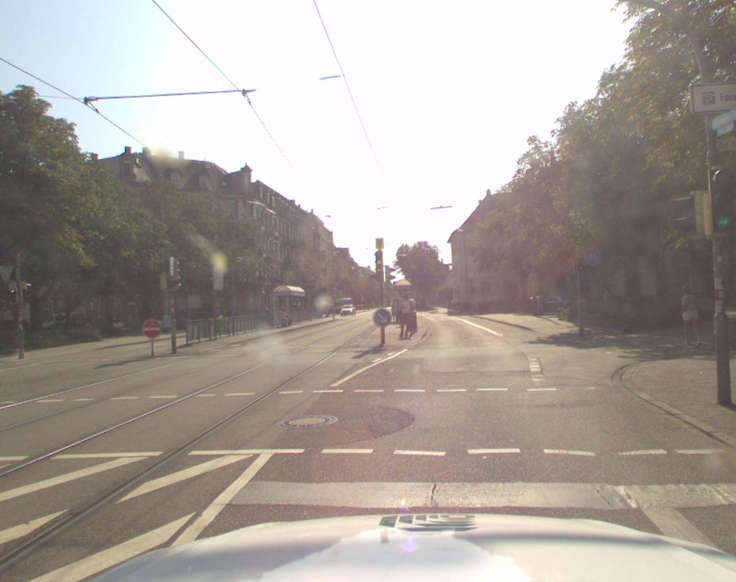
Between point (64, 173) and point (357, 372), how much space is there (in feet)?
84.7

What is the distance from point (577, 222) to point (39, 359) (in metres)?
23.6

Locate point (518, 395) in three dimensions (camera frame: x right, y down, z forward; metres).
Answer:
(2.37, 1.61, 8.89)

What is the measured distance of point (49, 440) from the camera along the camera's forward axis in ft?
24.2

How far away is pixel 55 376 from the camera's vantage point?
16.1 m

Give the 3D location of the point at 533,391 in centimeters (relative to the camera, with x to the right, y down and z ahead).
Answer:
(281, 166, 960)

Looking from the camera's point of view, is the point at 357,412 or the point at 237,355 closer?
the point at 357,412

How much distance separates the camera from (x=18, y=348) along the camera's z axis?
24924 mm

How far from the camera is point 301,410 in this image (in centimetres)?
829

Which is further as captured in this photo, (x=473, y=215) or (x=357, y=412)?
(x=473, y=215)

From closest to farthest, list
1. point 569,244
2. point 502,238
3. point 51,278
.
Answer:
1. point 569,244
2. point 51,278
3. point 502,238

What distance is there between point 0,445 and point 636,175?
23.3m

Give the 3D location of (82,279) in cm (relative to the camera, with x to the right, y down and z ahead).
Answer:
(-1827, -71, 3991)

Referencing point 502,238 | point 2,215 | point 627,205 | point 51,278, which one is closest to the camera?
point 627,205

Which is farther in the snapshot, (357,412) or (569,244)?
(569,244)

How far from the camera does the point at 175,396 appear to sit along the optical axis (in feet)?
34.4

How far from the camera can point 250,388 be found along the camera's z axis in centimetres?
1103

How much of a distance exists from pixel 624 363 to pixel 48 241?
94.4 feet

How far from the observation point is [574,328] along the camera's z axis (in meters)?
25.9

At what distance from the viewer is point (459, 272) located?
2977 inches

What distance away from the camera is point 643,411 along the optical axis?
7.32 meters

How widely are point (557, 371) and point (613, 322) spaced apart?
13.8 m

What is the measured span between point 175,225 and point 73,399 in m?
41.5
